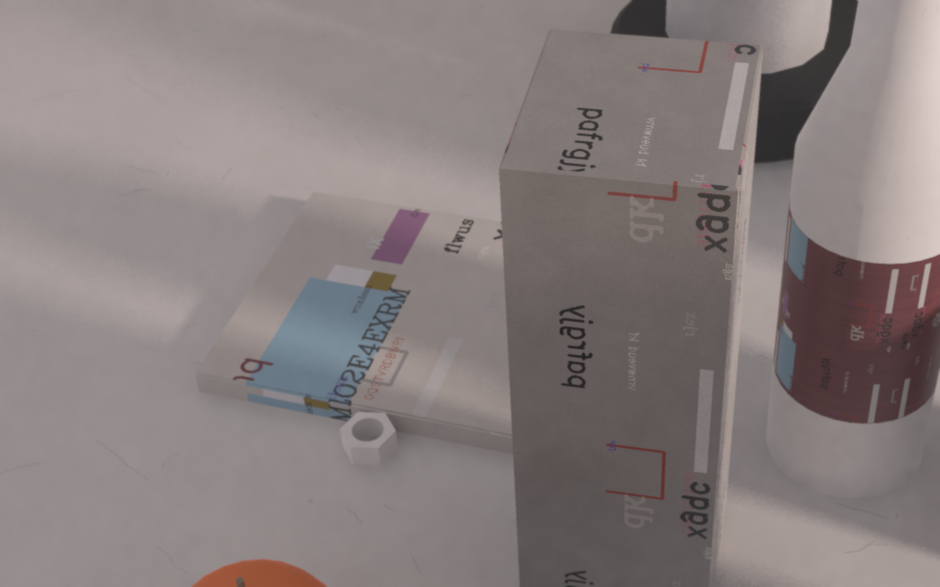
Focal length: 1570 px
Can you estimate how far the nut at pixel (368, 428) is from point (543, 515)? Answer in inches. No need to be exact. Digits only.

5

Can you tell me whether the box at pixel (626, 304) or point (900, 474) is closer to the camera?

box at pixel (626, 304)

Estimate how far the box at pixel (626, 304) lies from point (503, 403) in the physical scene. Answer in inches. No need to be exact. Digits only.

7

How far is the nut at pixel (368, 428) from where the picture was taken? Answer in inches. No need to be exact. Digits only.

25

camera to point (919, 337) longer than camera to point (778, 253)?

No.

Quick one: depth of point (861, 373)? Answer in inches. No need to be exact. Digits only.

22

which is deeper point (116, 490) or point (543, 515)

point (116, 490)

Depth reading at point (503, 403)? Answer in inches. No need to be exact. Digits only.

25

